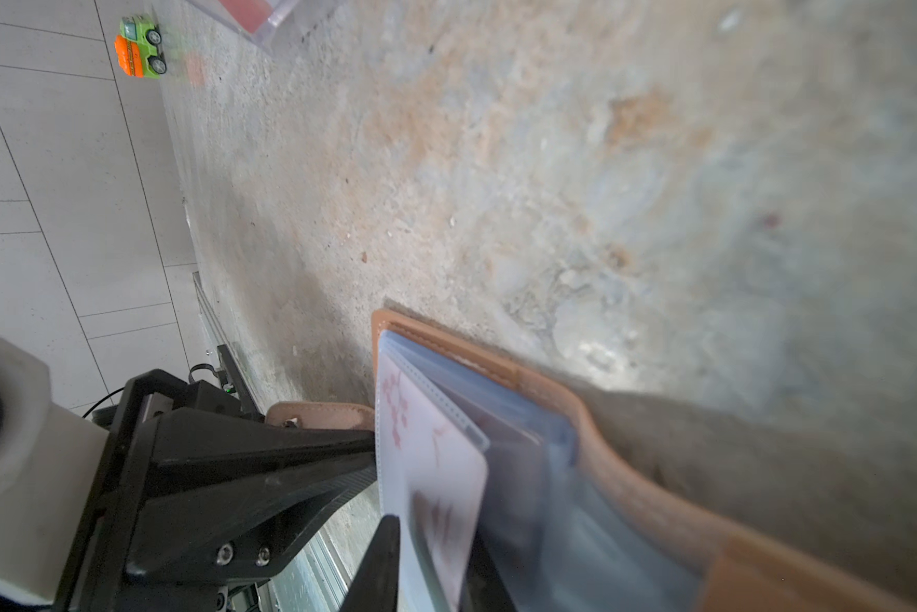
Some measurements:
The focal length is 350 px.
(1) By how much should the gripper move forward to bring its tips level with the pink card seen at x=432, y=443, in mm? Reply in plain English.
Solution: Ignoring sideways offset, the pink card seen at x=432, y=443 is ahead of the fingertips along the approach axis by 9 millimetres.
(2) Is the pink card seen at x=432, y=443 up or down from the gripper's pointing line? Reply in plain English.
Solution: For pointing at the pink card seen at x=432, y=443, the required vertical shift in the tool frame is up.
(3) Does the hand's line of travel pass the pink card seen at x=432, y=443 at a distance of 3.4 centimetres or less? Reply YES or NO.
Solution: YES
